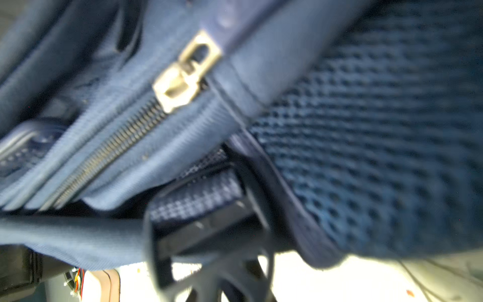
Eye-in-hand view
Relative to my fingers, the zip near [176, 86] is on my left.
On the wrist cam picture, the zip near [176, 86] is away from where the fingers aim, vertically, by 8.0 centimetres up.
